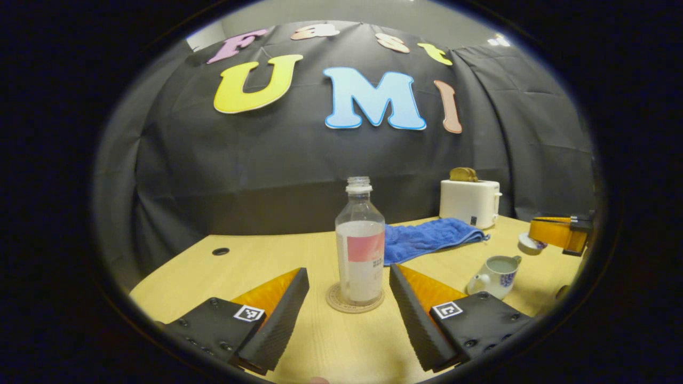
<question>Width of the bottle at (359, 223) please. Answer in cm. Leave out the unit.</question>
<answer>5.7</answer>
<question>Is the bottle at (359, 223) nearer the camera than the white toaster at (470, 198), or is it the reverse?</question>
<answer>bottle</answer>
